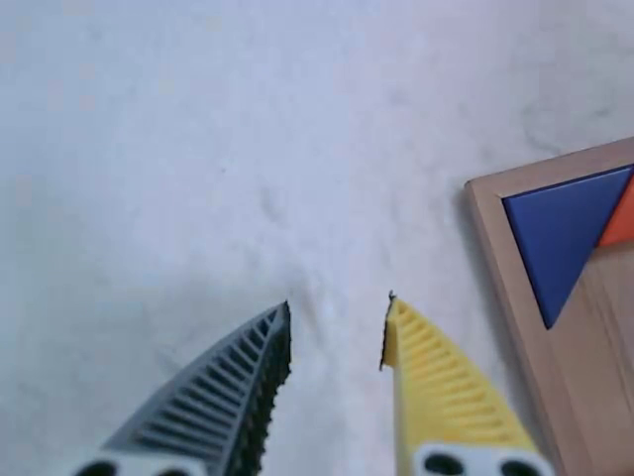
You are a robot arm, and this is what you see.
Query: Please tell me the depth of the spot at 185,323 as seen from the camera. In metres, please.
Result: 0.175
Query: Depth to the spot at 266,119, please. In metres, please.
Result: 0.187
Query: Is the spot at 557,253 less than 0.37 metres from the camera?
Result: yes
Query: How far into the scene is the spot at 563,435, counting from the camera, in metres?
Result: 0.153
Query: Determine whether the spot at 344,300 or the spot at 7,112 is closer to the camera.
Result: spot at 344,300
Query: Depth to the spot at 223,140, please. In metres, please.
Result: 0.187
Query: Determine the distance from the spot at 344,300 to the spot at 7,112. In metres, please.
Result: 0.171
